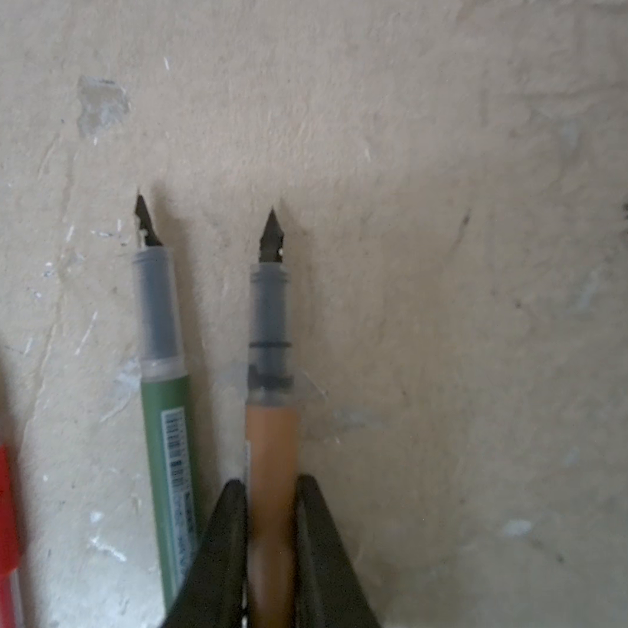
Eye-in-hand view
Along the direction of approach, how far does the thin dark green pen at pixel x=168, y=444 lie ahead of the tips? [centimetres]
0.5 cm
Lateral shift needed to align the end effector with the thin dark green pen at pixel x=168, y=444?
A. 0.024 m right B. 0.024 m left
B.
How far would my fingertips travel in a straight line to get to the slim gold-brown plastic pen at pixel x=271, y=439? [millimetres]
22 mm
